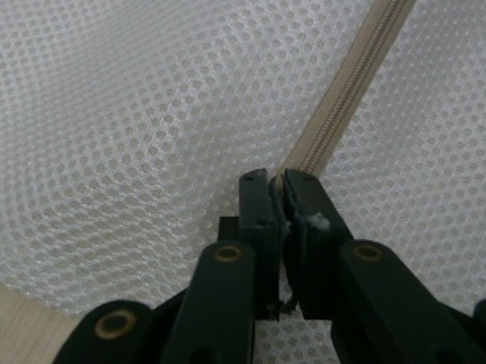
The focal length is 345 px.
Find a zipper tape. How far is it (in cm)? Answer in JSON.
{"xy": [356, 87], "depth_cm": 11.3}
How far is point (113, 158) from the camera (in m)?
0.102
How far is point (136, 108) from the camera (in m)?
0.106
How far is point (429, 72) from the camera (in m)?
0.118
